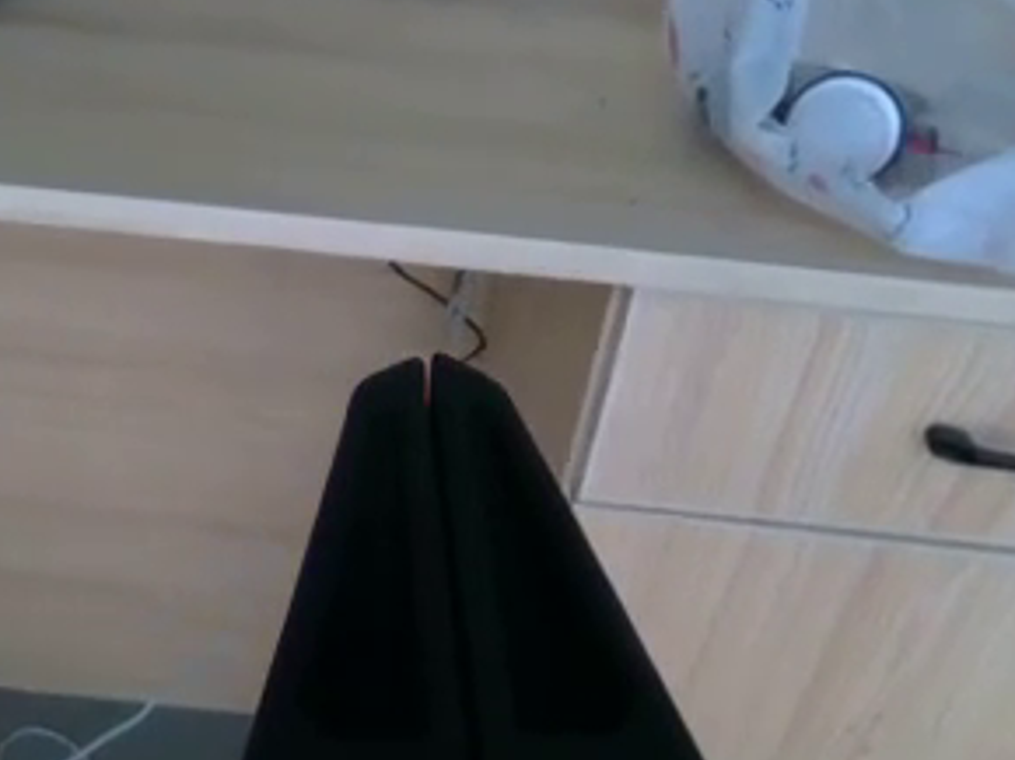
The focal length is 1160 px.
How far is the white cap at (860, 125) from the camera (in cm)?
56.5
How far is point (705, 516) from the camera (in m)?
0.620
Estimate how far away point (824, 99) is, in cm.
57.5
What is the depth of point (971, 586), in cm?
64.6
